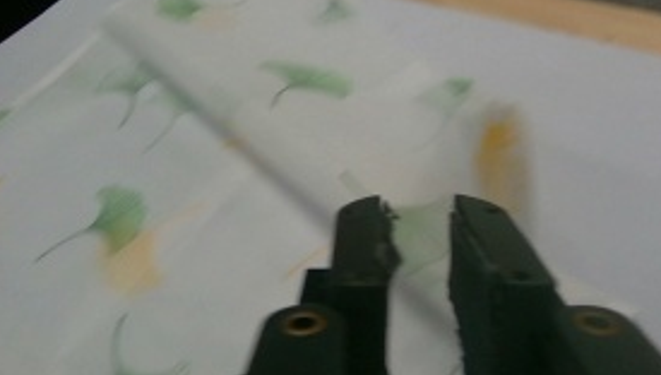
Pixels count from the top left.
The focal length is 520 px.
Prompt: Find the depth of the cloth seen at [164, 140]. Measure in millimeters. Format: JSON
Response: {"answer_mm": 328}

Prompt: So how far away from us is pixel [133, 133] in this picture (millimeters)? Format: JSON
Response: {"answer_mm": 339}

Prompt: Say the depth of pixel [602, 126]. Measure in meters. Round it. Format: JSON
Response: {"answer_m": 0.25}

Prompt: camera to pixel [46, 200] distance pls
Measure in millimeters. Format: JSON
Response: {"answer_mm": 320}

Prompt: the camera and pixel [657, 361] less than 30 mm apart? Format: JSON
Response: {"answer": false}

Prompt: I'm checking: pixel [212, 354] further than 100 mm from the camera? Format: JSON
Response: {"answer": true}

